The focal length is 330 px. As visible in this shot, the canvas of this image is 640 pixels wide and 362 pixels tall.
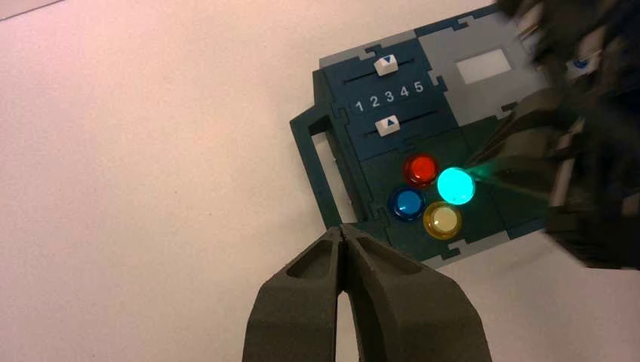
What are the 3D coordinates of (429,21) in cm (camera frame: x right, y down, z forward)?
(14.2, -20.8, 41.7)

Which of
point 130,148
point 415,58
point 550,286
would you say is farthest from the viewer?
point 130,148

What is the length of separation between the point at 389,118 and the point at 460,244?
0.408ft

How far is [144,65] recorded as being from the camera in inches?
16.12

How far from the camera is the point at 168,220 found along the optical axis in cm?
37.0

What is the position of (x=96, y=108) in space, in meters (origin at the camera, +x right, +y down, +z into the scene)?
(-0.274, -0.091, 0.398)

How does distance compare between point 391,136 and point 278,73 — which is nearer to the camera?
point 391,136

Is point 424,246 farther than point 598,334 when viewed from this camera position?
No

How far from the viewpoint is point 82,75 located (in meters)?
0.41

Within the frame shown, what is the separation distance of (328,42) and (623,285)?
17.03 inches

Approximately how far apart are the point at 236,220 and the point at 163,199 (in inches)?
3.52

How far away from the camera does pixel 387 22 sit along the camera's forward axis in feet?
1.37

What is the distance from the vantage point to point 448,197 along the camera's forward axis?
0.28 m

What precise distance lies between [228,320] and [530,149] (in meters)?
0.32

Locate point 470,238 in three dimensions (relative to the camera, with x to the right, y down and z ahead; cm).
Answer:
(13.0, 4.8, 27.8)

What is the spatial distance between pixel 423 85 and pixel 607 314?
1.029 feet

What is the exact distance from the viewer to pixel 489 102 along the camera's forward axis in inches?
11.94

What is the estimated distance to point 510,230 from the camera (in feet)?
0.92

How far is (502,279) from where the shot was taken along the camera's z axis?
352 mm

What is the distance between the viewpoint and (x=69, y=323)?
0.35 m

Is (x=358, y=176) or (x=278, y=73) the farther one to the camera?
(x=278, y=73)

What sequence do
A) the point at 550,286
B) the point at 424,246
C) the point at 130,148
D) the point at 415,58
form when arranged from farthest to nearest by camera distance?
the point at 130,148 → the point at 550,286 → the point at 415,58 → the point at 424,246

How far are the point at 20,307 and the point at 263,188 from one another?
29.3 centimetres
